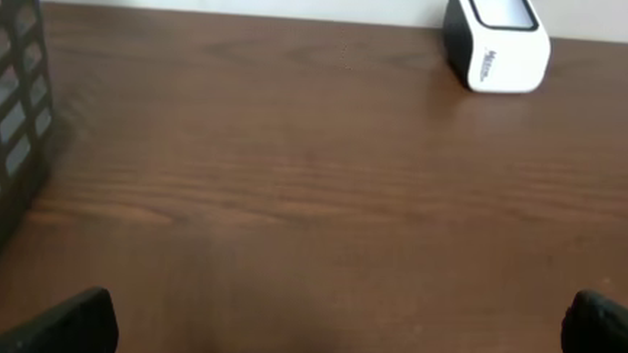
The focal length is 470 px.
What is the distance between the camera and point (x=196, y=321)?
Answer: 26.5 cm
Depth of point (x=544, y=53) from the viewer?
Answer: 45.5 cm
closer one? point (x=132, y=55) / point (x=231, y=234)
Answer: Point (x=231, y=234)
